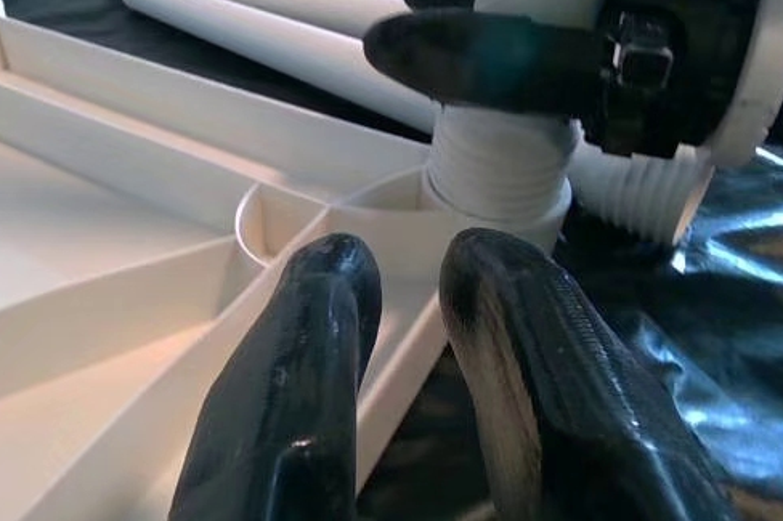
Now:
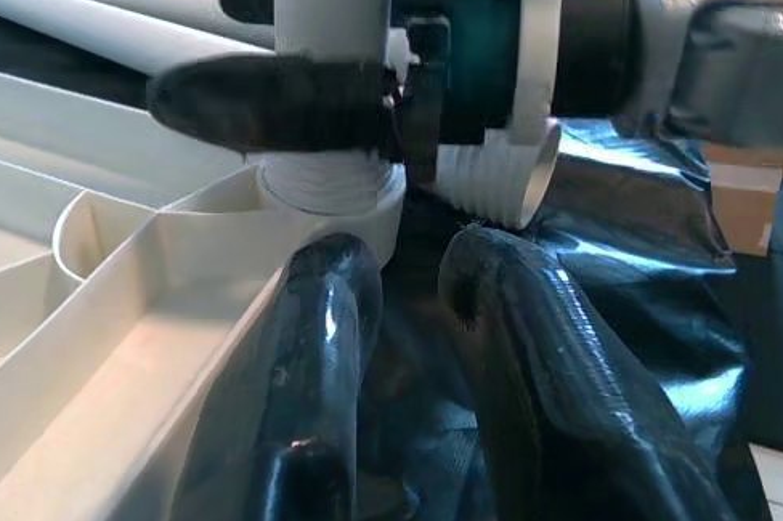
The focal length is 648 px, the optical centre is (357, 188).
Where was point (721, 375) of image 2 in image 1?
out of view
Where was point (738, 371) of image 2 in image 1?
out of view
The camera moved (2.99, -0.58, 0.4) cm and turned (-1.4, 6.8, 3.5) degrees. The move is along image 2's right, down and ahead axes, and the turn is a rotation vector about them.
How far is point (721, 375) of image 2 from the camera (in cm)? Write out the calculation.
In image 1: out of view, so can't triangulate
Depth: about 21.9 cm
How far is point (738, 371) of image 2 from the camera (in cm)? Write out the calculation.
In image 1: out of view, so can't triangulate
Depth: about 22.2 cm
